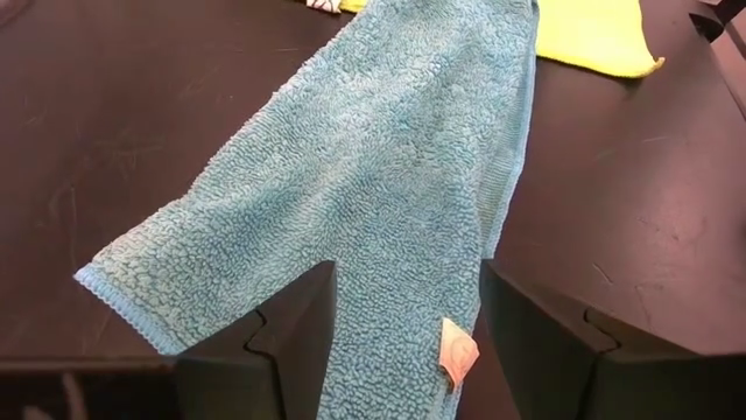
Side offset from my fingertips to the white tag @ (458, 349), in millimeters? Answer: right: 22 mm
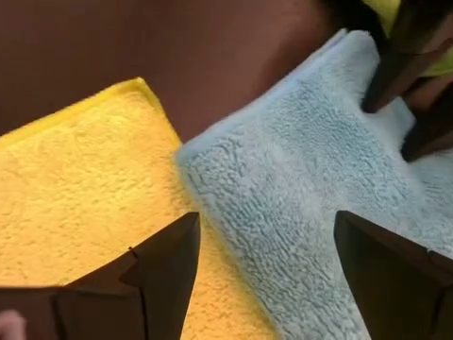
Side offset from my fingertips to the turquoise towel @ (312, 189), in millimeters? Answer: right: 27 mm
